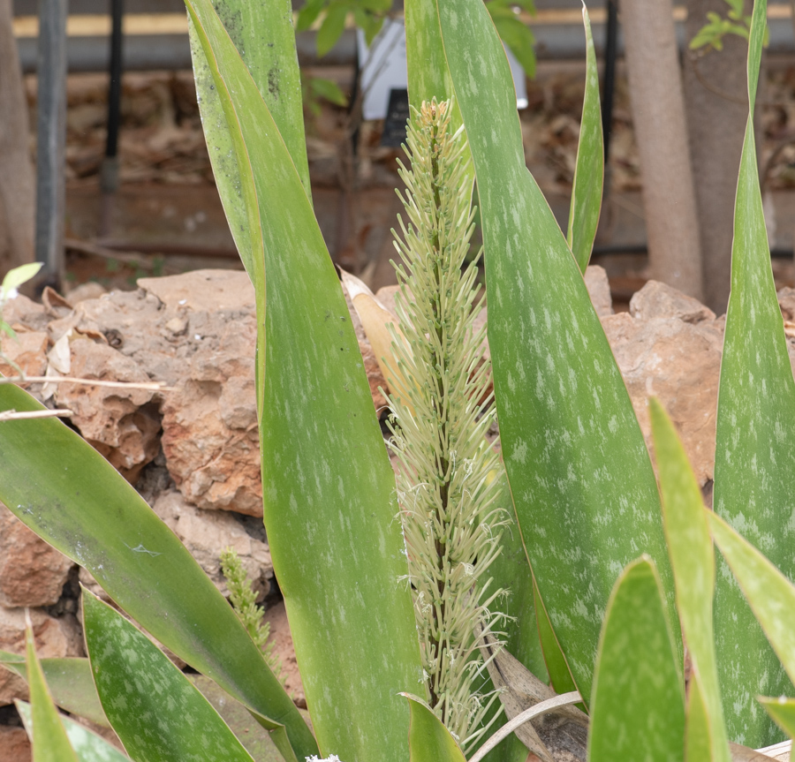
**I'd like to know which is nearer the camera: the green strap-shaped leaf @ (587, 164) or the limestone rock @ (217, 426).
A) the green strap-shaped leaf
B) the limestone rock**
A

